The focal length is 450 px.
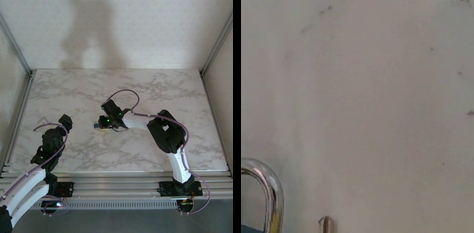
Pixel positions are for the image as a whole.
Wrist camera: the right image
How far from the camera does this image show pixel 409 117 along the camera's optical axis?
0.317ft

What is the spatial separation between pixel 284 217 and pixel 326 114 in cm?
2.8

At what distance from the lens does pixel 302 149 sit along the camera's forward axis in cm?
10.6

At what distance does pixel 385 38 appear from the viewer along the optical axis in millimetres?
100

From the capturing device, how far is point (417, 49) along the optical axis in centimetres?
9.7

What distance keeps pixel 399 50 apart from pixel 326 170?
3.2cm

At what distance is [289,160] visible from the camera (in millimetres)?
108

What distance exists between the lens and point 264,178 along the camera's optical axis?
0.107m

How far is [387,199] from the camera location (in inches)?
3.85

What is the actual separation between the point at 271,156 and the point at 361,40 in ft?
0.117

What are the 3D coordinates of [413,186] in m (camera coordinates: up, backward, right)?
(-0.015, -0.096, 0.012)

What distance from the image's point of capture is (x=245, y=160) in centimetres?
11.0

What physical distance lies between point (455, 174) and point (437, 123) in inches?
0.44

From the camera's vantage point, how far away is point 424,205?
9.4 centimetres

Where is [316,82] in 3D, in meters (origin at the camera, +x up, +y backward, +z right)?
(0.008, -0.106, -0.010)

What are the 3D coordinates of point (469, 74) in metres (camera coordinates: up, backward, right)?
(0.008, -0.092, 0.022)
